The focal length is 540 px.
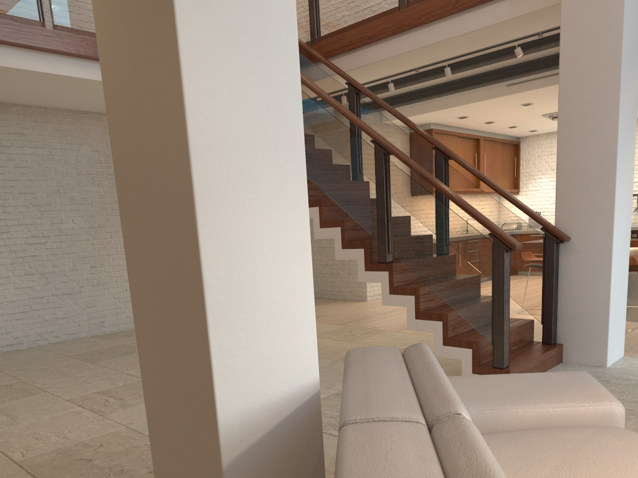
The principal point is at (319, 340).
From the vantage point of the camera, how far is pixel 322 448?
78.0 inches

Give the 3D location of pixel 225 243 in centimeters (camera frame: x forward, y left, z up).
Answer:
(159, 27, 28)

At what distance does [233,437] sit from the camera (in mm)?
1680

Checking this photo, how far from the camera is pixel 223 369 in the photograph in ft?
5.33

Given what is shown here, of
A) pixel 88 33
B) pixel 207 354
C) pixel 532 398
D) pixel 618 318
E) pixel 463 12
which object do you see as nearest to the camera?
pixel 207 354

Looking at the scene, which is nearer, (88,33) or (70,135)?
(88,33)

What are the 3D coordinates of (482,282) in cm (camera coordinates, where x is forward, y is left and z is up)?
(395, -119, 42)

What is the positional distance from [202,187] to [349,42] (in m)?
5.00

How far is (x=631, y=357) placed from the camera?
462 cm

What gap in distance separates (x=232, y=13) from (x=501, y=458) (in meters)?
1.65

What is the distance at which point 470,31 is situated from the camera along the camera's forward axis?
15.8ft

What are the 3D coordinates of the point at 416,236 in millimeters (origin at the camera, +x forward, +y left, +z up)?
(4265, -766, 817)

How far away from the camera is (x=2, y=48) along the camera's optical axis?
496 centimetres

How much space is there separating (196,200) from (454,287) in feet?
9.69

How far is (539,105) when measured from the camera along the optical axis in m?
8.06

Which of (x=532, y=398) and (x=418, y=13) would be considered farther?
(x=418, y=13)

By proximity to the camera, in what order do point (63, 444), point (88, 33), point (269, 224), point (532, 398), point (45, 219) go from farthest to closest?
point (45, 219), point (88, 33), point (63, 444), point (532, 398), point (269, 224)

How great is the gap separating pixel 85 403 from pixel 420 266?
2.85m

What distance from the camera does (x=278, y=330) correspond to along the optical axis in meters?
1.77

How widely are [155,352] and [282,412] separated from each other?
0.47 meters

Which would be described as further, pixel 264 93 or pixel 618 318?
pixel 618 318

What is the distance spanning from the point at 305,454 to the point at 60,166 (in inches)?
249

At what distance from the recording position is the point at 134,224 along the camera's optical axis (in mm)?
1747
